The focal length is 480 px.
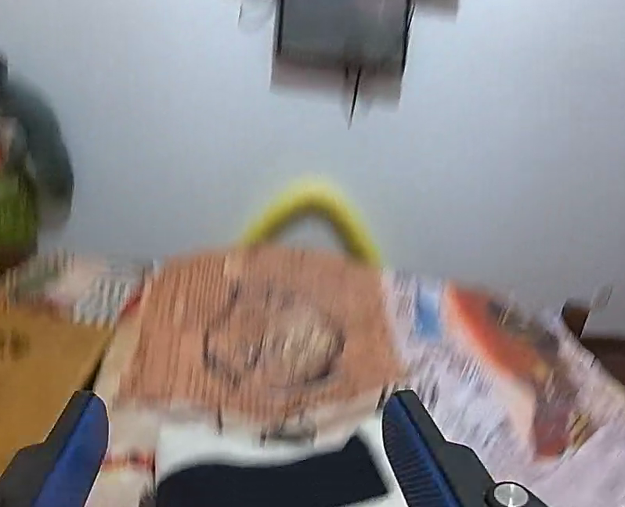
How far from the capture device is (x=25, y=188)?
1.46 meters

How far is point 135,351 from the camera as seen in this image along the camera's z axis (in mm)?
686

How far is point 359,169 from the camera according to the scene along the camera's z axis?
1593mm

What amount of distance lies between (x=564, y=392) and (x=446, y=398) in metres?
0.24

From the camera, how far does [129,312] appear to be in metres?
0.81

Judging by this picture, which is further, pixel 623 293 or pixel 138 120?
pixel 623 293

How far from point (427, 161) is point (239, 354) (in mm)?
1106

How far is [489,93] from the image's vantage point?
4.943 ft

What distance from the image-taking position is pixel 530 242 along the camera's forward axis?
5.583 feet

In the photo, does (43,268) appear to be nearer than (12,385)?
No

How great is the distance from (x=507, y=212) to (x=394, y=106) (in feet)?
1.84

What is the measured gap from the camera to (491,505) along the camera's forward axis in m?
0.08

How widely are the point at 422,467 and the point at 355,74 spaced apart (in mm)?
1526

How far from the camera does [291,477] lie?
14.80 inches

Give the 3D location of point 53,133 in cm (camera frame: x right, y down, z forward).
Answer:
(-85.3, -41.7, 141.2)

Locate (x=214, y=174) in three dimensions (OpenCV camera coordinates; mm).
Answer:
(-327, -270, 1584)

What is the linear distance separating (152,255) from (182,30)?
0.81 m

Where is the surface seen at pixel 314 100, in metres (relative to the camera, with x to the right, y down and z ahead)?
(0.015, -0.496, 1.512)

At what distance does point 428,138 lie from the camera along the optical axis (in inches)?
61.39

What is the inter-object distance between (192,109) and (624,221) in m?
1.72

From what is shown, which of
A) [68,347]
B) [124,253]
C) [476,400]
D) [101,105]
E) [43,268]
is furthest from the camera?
[124,253]

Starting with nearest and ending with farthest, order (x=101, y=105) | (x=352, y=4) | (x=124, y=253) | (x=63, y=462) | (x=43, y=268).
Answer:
1. (x=63, y=462)
2. (x=43, y=268)
3. (x=352, y=4)
4. (x=101, y=105)
5. (x=124, y=253)

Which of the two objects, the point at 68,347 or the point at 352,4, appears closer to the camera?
the point at 68,347
